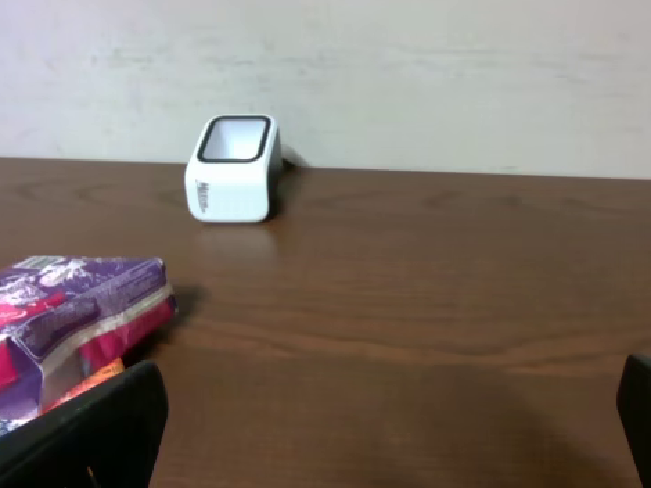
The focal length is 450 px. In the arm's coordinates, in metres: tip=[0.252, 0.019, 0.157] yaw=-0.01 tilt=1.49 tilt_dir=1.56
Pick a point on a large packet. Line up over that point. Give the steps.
Large packet: at (46, 320)
Spot straight below the gripper: below the image
Offset right in the image ~ -0.192 m
Offset up in the image ~ 0.129 m
Image right, in the arm's axes = (cos(yaw), sin(yaw)) = (cos(-0.01), sin(-0.01)) = (1.000, -0.010)
Image up, in the arm's axes = (-sin(yaw), cos(yaw)) = (0.010, 1.000)
Move = offset right * image right + offset up * image up = -0.192 * (1.000, -0.010) + 0.129 * (0.010, 1.000) = (-0.191, 0.131) m
Goal = tip + move = (0.252, 0.019) + (-0.191, 0.131) = (0.061, 0.150) m
Distance to move = sqrt((-0.191)**2 + 0.131**2) = 0.232 m
Lined up before the move (within 0.02 m)? 0.232 >= 0.02, so no
